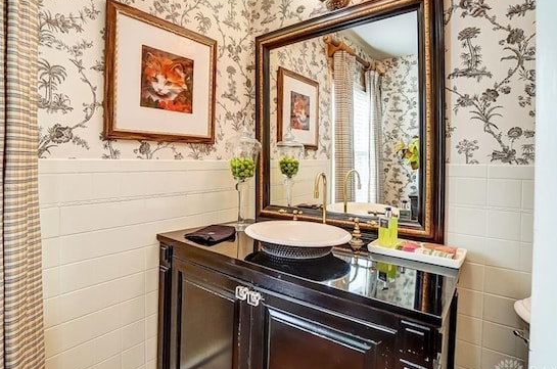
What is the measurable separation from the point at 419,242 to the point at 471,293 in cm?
27

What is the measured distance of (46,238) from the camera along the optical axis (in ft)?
3.91

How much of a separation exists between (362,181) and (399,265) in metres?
0.49

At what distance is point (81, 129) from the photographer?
127 cm

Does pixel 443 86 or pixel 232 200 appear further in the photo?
pixel 232 200

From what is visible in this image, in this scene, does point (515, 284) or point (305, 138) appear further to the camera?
point (305, 138)

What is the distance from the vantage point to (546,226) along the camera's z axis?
41cm

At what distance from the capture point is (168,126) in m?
1.53

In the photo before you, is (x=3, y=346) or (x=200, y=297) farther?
(x=200, y=297)

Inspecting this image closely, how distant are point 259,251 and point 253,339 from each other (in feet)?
1.04

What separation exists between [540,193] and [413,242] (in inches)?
36.3

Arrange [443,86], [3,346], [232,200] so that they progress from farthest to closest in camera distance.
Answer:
[232,200], [443,86], [3,346]

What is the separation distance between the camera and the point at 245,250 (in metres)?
1.28

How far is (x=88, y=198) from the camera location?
51.0 inches

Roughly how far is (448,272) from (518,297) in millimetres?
332

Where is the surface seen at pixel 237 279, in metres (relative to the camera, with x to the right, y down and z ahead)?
(-0.15, 0.36, 1.17)

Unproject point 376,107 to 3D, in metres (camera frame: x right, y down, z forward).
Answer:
(0.47, -0.36, 1.42)

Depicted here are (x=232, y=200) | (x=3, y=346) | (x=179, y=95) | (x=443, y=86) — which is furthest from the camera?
(x=232, y=200)

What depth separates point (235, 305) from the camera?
117 cm

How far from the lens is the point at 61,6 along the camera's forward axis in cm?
118

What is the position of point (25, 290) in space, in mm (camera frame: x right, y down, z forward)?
(-846, 353, 1057)

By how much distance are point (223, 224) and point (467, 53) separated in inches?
56.6

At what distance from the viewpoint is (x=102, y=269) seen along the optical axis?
1.37 metres
